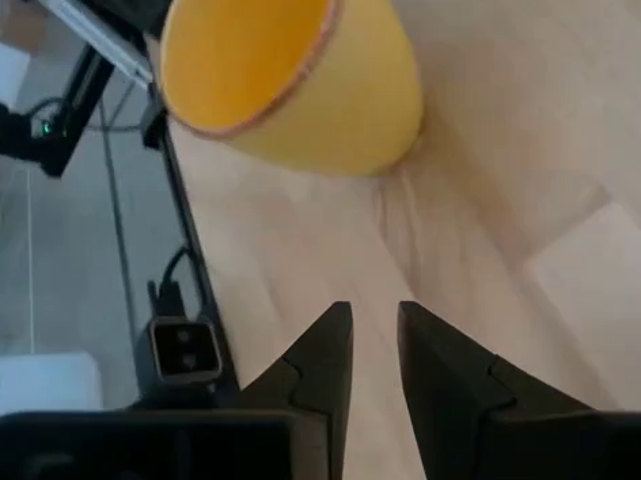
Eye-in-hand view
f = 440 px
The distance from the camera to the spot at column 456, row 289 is 19.9 cm.
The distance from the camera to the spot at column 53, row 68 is 373.7 cm.
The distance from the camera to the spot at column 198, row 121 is 17.7 cm.
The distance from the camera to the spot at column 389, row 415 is 21.6 cm.
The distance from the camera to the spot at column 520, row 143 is 18.7 cm.
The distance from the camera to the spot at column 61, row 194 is 336.1 cm.
